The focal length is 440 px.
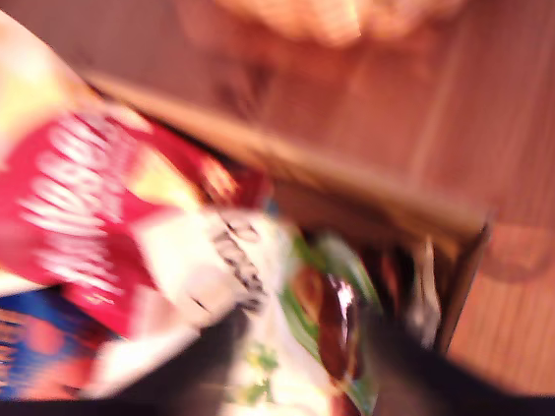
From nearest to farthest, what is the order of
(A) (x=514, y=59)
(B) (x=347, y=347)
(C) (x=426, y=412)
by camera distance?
(C) (x=426, y=412) → (B) (x=347, y=347) → (A) (x=514, y=59)

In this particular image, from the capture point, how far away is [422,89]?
0.189 metres

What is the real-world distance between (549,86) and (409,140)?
0.186 feet

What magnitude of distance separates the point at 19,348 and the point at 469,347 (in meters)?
0.173

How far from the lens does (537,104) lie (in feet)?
0.579

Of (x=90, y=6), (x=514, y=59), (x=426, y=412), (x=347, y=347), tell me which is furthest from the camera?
(x=90, y=6)

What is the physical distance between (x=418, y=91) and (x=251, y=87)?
7.6 cm

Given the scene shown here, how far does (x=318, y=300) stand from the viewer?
0.458 feet

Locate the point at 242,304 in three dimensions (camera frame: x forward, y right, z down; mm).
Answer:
(137, -11, 30)

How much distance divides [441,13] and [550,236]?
10.2cm

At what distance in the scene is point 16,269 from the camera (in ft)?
0.507

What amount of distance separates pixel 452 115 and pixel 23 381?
0.649ft

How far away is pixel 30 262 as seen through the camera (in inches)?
6.11

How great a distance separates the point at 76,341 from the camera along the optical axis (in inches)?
6.78

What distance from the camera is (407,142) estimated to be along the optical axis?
7.40 inches

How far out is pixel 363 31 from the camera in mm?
199

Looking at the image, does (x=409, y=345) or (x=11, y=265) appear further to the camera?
(x=11, y=265)

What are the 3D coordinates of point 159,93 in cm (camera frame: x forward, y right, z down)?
(22.3, -5.8, -5.6)

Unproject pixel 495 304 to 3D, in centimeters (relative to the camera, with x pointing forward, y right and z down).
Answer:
(17.1, 8.5, 3.7)

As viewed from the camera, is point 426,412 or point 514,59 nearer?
point 426,412

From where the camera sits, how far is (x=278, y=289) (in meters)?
0.139

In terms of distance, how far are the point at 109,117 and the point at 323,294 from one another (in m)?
0.097

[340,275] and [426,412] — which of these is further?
[340,275]
